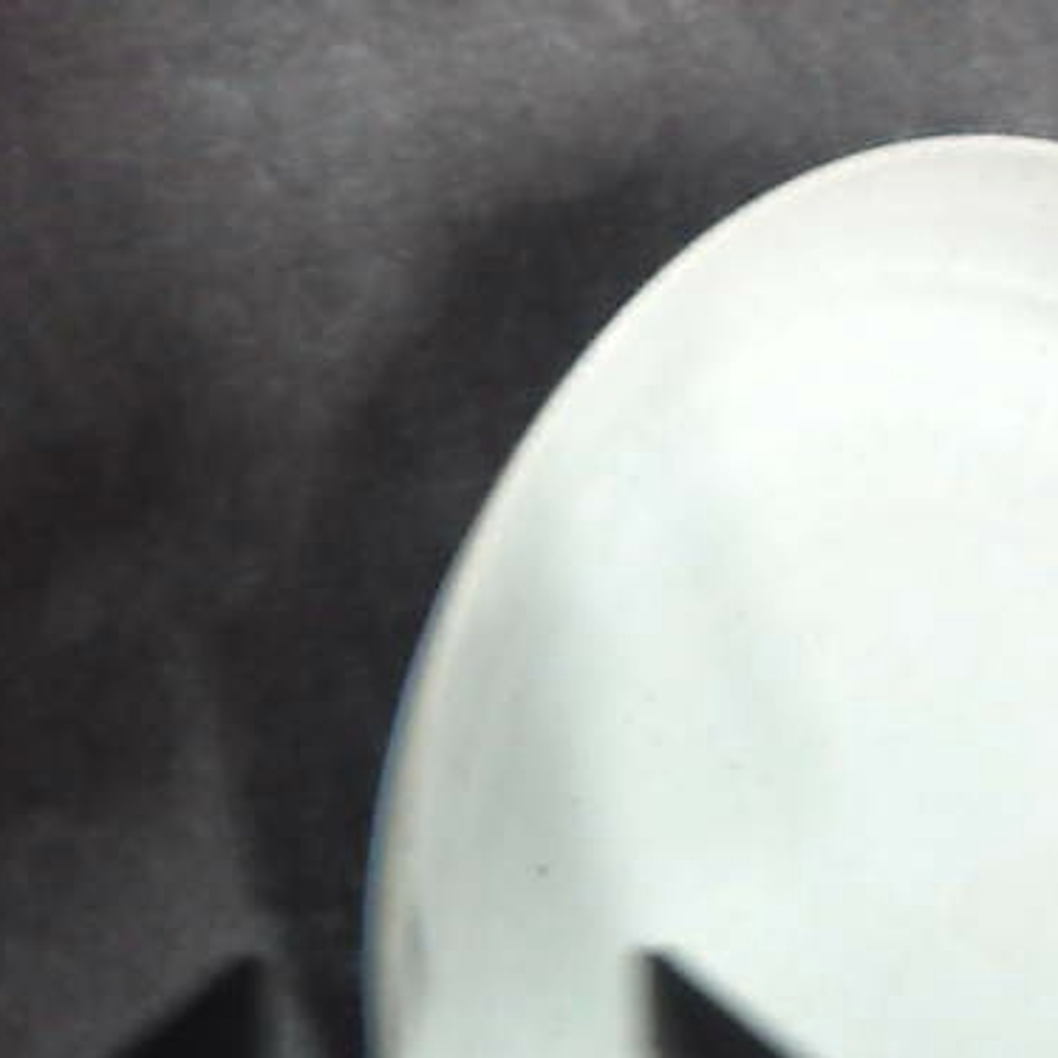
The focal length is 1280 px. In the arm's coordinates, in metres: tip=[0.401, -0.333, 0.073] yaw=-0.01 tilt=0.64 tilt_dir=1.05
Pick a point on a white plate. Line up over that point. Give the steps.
White plate: at (878, 657)
Where the gripper would land: (393, 980)
Error right in the picture ~ 0.079 m
Error up in the picture ~ 0.045 m
Picture right, in the arm's axes = (cos(yaw), sin(yaw)) = (cos(-0.01), sin(-0.01)) = (1.000, -0.010)
Picture up, in the arm's axes = (-sin(yaw), cos(yaw)) = (0.010, 1.000)
Move = error right * picture right + error up * picture up = 0.079 * (1.000, -0.010) + 0.045 * (0.010, 1.000) = (0.079, 0.044) m
New position = tip + move = (0.401, -0.333) + (0.079, 0.044) = (0.480, -0.289) m
Distance to move = sqrt(0.079**2 + 0.044**2) = 0.090 m
Lined up already (within 0.02 m)? 0.090 >= 0.02, so no
